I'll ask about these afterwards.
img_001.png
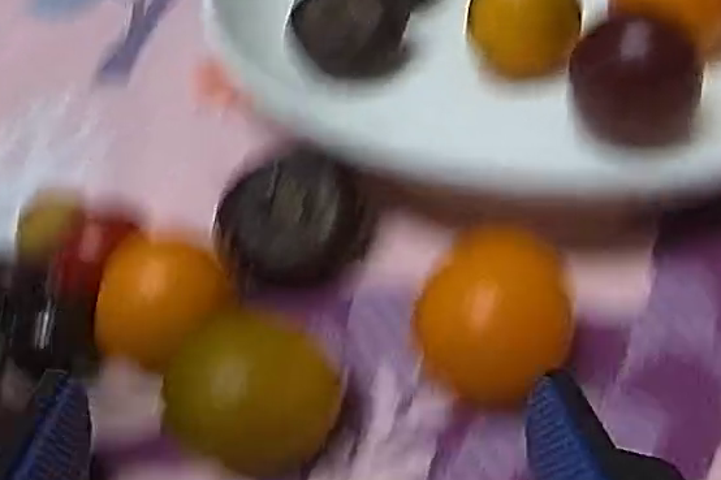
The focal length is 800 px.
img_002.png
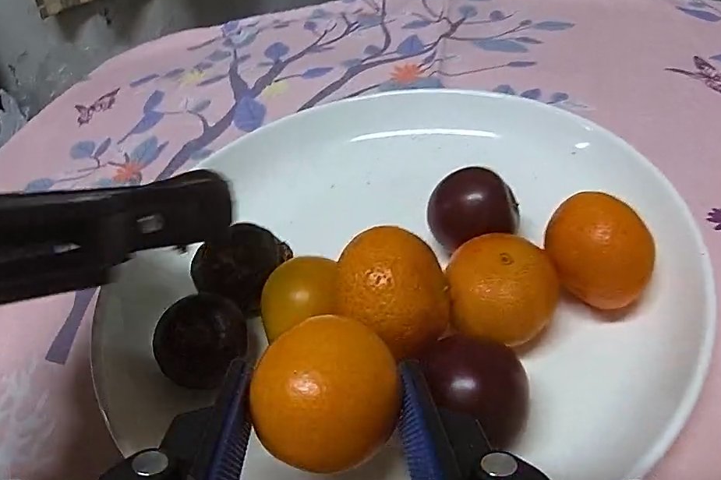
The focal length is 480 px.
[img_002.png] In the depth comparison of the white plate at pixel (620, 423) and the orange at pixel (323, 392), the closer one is the orange.
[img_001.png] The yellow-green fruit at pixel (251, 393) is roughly 4.0 cm across.
